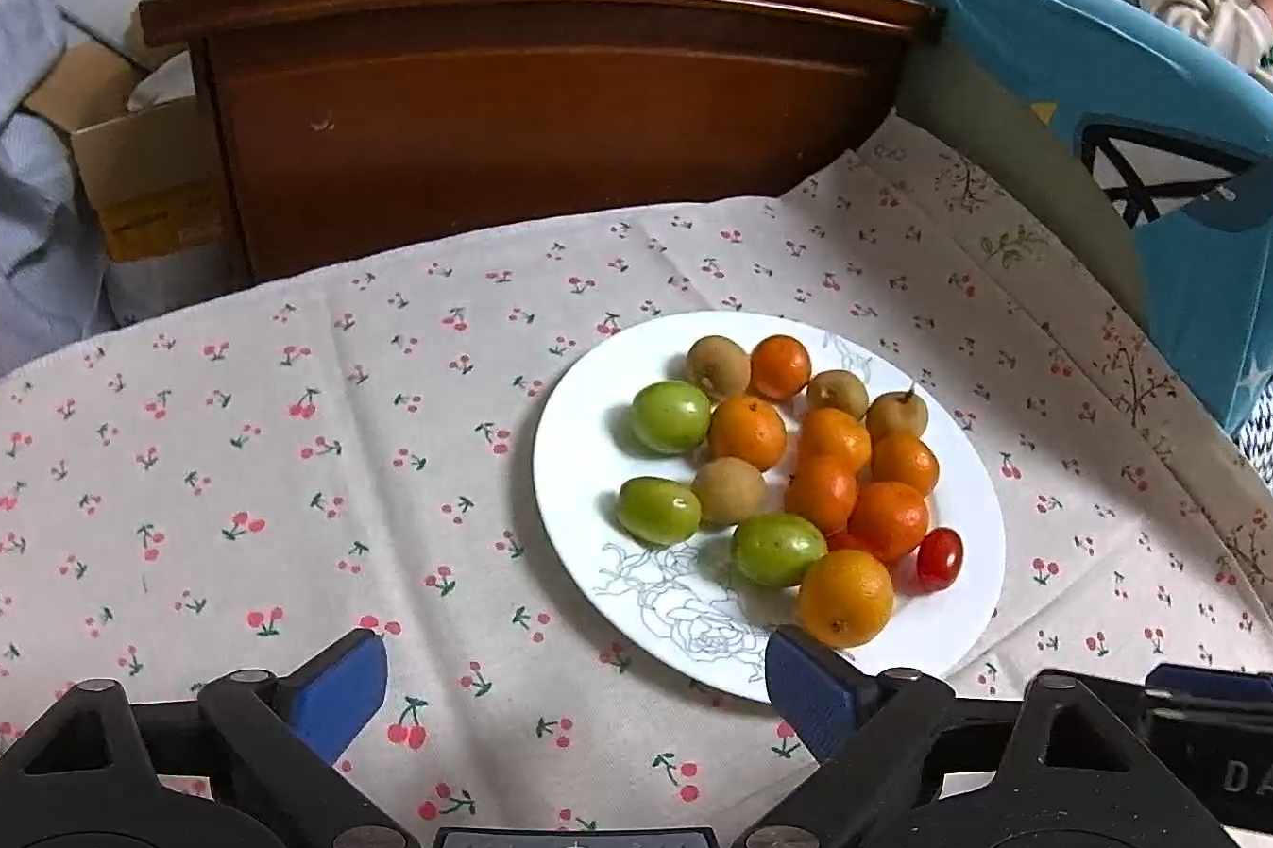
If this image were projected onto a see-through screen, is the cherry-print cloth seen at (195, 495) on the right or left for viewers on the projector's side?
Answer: left
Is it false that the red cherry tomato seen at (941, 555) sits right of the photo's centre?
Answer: no
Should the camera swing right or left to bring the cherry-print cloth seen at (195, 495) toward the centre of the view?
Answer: left
